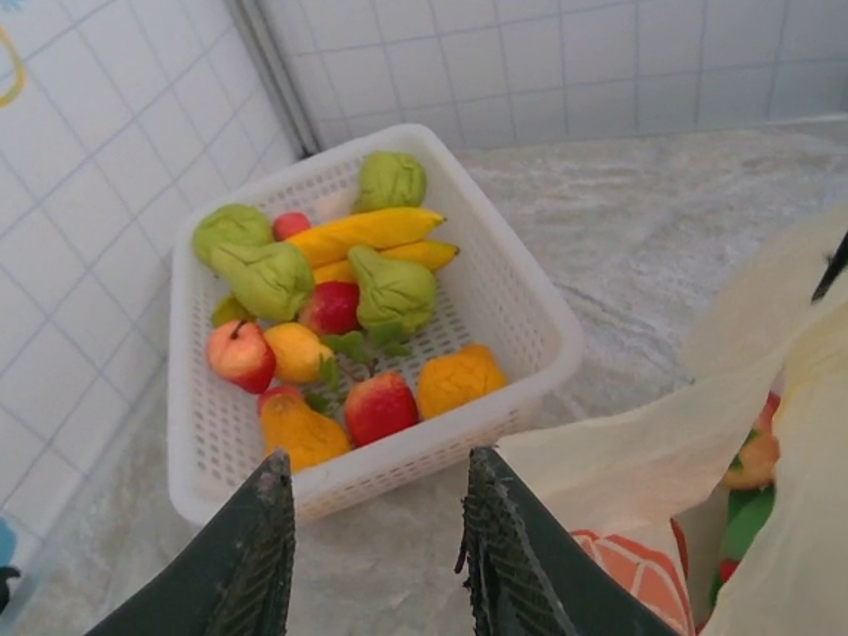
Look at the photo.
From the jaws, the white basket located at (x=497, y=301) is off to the right as seen in the photo.
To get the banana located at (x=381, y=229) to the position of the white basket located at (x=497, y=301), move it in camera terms 87 mm right, 62 mm down and 71 mm back.
